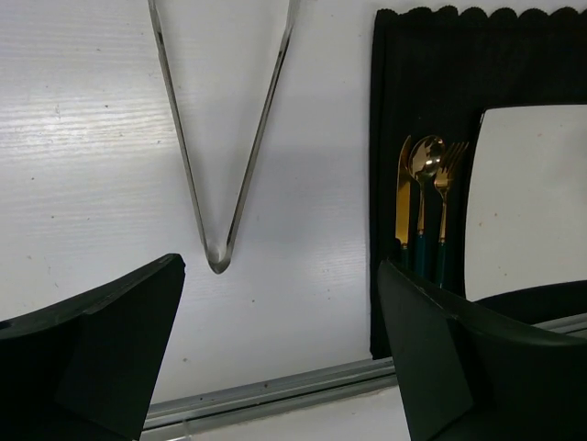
Which is the closer of the two, pixel (485, 285) or pixel (138, 320)?
=> pixel (138, 320)
Need depth of pixel (324, 51) from the camera. [cm]
=> 32.2 centimetres
From this vantage point, how far off is pixel (14, 39) in cm?
=> 26.5 centimetres
Using depth, how far is pixel (138, 320) from pixel (538, 246) in cm?
=> 46.5 centimetres
Relative to the camera, is pixel (24, 99) nearer than pixel (538, 246)? Return a boolean.
=> true
How far off is pixel (324, 51) from pixel (24, 99) in cm?
=> 24.7 centimetres
How far does pixel (14, 39) sit from pixel (488, 42) in cm?
=> 41.1 centimetres
